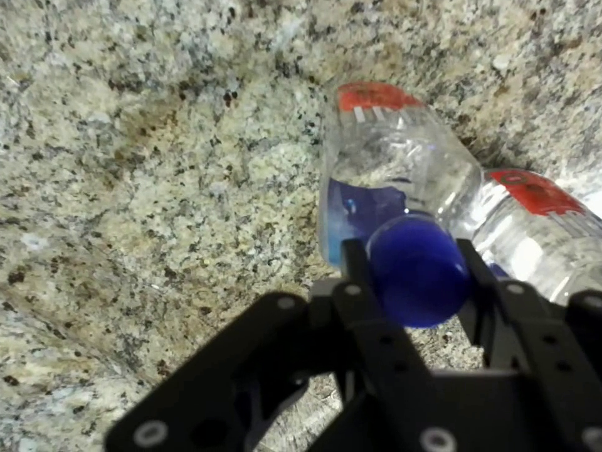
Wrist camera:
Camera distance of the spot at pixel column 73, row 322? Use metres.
0.276 m.
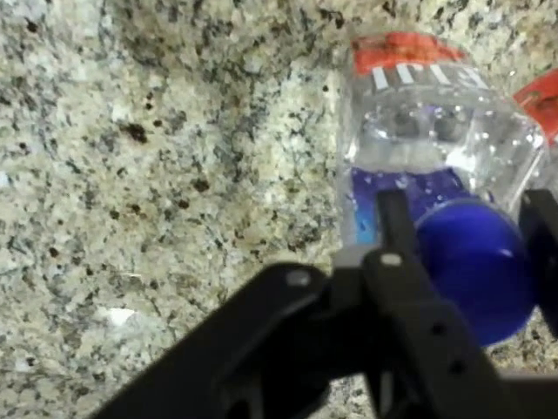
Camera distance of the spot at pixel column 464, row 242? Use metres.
0.145 m.
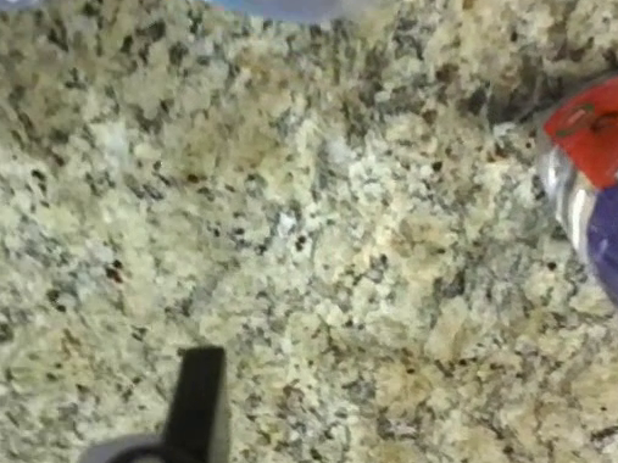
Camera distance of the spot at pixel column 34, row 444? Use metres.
0.394 m.
